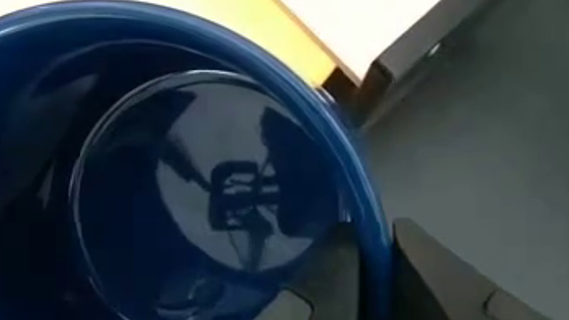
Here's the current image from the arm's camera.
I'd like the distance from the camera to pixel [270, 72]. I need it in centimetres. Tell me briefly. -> About 9.1 cm from the camera.
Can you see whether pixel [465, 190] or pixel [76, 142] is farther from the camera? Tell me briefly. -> Pixel [465, 190].
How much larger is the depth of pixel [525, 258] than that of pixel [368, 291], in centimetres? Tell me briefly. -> Just about 26.1 cm.
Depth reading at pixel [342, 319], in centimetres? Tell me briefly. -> About 6.4 cm.
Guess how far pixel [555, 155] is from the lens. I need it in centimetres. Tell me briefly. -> 36.2 cm, roughly.
